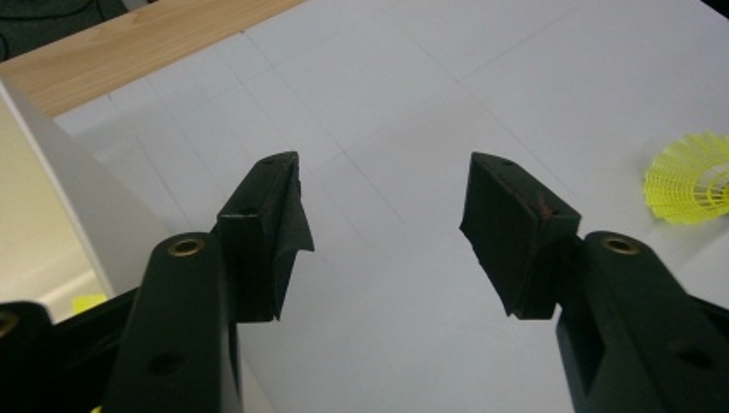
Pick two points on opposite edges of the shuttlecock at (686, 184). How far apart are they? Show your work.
Actual span ≈ 6.2 cm
Endpoints: (686, 136), (686, 222)
Span in the image = 222 - 136 = 86 px
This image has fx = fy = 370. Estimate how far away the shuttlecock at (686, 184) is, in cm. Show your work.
Depth = focal length · actual span / span in the image = 370 · 6.2 / 86 = 26.7 cm
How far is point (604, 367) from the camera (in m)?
0.06
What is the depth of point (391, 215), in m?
0.27
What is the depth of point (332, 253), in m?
0.26
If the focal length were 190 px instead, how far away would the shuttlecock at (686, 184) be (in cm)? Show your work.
Depth = focal length · actual span / span in the image = 190 · 6.2 / 86 = 13.7 cm
